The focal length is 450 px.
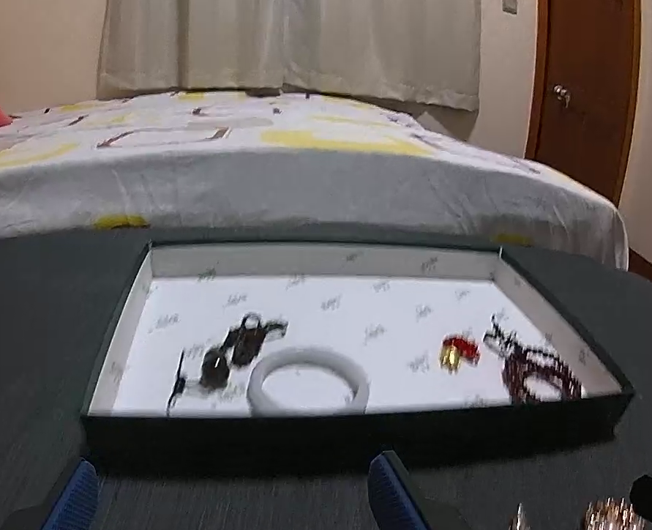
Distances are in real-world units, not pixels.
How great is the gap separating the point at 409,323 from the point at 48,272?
35.1 centimetres

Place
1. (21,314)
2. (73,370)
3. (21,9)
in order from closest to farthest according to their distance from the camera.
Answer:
(73,370) < (21,314) < (21,9)

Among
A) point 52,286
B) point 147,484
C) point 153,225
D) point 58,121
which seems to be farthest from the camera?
point 58,121

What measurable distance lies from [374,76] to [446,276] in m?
1.671

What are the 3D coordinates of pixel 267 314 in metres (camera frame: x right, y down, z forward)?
(-0.044, 0.037, 0.332)

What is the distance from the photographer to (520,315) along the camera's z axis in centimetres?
37.7

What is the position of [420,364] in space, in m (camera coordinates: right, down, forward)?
(0.066, 0.065, 0.297)

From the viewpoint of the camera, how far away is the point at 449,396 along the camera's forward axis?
268 mm

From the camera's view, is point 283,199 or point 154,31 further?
point 154,31

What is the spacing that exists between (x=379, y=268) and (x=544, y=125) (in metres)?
2.186

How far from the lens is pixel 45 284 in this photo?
36.8 cm

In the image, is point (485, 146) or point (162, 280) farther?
point (485, 146)

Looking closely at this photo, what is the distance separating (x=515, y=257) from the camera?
56.5 cm

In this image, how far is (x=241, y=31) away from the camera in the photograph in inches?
67.43

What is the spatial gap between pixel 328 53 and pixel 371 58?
0.183m

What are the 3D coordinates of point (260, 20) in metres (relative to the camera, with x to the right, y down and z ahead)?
(-0.216, -1.051, 1.697)

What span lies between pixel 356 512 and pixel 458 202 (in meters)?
0.530

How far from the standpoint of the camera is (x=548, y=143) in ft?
7.063

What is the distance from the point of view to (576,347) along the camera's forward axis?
307mm

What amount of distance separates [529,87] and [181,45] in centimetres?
169.1

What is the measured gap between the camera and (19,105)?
1.691m

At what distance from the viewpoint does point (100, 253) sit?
0.448 meters

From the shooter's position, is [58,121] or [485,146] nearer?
[58,121]
